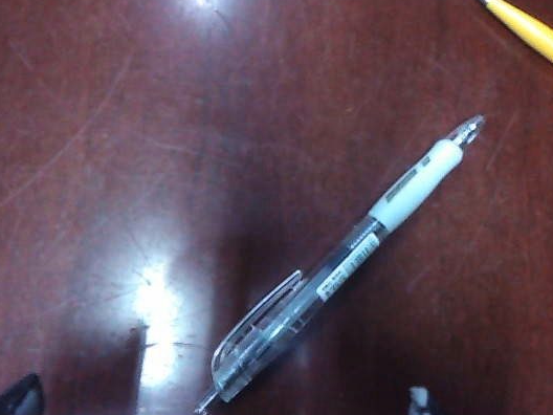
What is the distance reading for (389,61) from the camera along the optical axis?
0.19 meters

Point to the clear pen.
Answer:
(346, 264)

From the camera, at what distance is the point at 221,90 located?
179 mm

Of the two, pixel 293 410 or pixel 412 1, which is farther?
pixel 412 1

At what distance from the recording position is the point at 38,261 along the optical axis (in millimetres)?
165

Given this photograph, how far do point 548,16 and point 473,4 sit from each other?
1.23 inches

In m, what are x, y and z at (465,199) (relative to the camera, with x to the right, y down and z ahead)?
(0.071, -0.003, 0.180)

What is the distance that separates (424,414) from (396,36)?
145 mm

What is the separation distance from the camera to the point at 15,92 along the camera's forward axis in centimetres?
17.3

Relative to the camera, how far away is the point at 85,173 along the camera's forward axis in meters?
0.17

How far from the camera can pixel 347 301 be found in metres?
0.17

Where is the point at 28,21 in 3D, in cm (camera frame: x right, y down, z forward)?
(-9.3, -7.0, 17.8)

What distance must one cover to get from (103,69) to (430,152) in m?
0.12

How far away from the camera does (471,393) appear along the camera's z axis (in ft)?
0.55

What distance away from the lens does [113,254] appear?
16.7cm

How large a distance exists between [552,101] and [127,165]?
0.542 ft
